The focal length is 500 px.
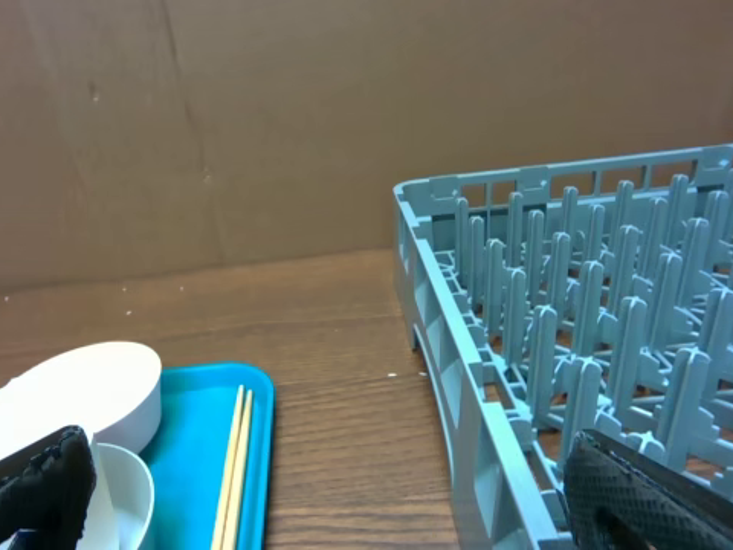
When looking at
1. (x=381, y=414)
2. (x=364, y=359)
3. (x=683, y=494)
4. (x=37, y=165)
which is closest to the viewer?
(x=683, y=494)

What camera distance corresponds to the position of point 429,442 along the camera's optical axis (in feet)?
1.11

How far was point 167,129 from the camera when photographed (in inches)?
21.65

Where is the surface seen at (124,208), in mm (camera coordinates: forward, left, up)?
(587, 298, 82)

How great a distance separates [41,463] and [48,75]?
1.915 feet

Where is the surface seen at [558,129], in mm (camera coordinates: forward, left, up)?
(594, -222, 170)

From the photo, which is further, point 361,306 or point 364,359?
point 361,306

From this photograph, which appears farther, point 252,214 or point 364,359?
point 252,214

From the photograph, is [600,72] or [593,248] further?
[600,72]

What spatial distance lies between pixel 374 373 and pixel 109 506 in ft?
0.72

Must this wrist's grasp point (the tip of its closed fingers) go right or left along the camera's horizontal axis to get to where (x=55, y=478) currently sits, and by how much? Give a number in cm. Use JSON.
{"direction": "left", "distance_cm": 4.4}

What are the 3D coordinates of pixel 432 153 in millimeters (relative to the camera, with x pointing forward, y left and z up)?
(593, -77, 144)

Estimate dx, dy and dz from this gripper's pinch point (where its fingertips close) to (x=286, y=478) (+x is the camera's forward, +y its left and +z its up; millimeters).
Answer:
(222, 44, -97)

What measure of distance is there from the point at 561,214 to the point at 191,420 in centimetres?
41.6

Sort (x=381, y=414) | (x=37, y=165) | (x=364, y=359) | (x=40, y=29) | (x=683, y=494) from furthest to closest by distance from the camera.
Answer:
(x=37, y=165) → (x=40, y=29) → (x=364, y=359) → (x=381, y=414) → (x=683, y=494)

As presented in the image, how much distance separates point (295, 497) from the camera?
0.998ft

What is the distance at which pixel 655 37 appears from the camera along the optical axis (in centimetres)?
55.8

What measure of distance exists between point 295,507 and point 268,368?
14.8 centimetres

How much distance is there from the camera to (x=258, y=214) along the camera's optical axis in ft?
1.99

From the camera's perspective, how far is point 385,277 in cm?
56.6

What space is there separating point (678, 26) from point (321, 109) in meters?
0.39

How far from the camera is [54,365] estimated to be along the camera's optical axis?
368 millimetres

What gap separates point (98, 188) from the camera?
574mm

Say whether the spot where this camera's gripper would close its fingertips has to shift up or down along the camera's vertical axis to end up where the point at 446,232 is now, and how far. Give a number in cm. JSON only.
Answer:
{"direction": "up", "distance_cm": 8.1}

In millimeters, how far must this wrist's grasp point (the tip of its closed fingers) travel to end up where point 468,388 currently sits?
162

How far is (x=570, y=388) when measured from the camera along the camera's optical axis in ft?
0.88

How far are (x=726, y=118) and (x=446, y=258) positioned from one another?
0.38 m
